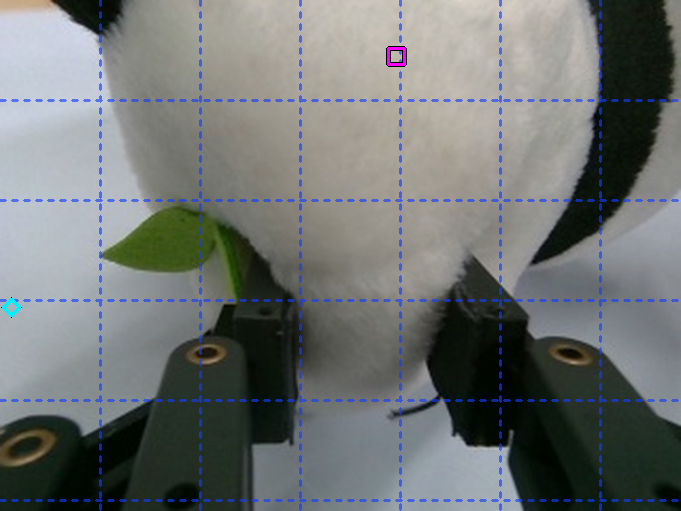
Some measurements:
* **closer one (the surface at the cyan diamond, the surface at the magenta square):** The surface at the magenta square.
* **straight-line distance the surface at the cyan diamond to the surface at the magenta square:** 13 cm.
